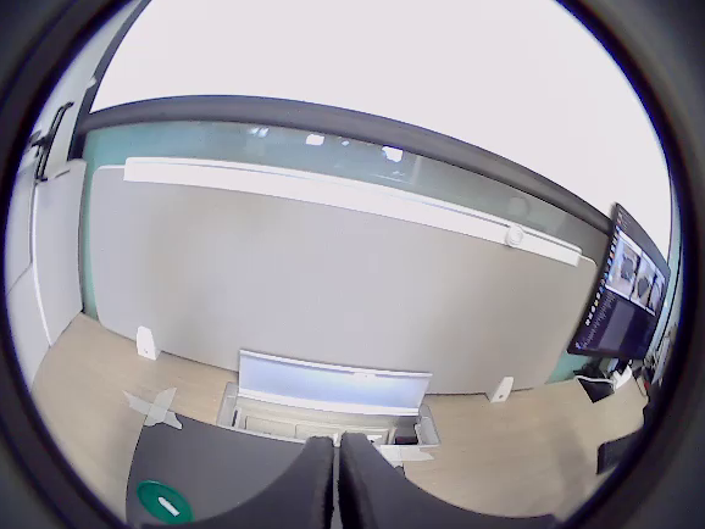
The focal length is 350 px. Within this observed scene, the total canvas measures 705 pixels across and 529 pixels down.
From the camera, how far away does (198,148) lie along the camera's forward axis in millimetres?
421

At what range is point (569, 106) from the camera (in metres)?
0.40

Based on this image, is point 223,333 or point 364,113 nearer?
point 364,113

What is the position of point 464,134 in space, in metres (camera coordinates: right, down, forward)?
(0.156, -0.181, 0.425)

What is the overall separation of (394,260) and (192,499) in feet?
1.50

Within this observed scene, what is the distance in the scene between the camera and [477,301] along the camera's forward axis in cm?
51.1

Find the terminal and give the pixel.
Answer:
[162, 507]

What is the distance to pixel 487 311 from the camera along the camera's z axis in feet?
1.71

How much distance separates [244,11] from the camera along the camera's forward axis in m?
0.32

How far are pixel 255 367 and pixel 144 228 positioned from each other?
284 millimetres

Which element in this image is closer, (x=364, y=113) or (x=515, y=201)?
(x=364, y=113)

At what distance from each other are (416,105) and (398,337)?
344mm

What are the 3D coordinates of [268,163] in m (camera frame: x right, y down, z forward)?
(-0.112, -0.135, 0.438)

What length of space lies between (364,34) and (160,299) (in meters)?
0.51

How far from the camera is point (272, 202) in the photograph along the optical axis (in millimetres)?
433

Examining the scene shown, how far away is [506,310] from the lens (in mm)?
524

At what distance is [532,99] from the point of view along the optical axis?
40.2cm

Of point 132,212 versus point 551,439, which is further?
point 551,439
